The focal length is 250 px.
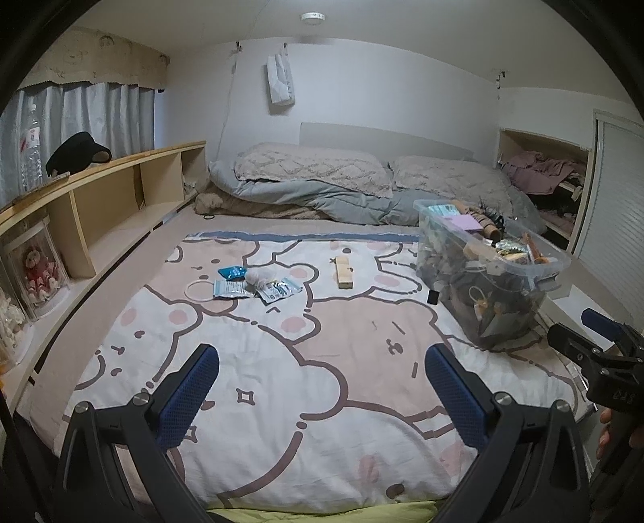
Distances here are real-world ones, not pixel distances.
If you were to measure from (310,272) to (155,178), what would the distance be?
993 mm

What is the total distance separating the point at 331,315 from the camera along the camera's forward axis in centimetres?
46.9

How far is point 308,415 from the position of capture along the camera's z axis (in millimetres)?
280

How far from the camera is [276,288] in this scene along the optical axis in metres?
0.542

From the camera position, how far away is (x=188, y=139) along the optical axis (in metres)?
1.196

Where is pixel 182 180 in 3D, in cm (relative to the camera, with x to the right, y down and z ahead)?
(-66.8, -46.6, 101.2)

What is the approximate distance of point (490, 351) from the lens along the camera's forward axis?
383mm

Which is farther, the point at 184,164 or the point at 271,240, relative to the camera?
the point at 184,164

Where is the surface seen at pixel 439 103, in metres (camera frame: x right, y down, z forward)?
(0.734, -1.053, 1.111)

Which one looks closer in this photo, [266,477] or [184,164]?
[266,477]

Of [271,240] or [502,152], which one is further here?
[502,152]

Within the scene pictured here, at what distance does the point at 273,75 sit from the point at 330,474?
5.159ft

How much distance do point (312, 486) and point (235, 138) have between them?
1533 mm

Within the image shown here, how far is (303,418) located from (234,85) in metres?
1.556

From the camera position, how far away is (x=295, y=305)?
0.495m

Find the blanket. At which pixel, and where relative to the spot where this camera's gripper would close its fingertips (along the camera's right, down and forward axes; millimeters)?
[306, 402], offset (-17, 135, 169)

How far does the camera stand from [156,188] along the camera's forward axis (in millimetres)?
992

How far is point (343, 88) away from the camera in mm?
1091
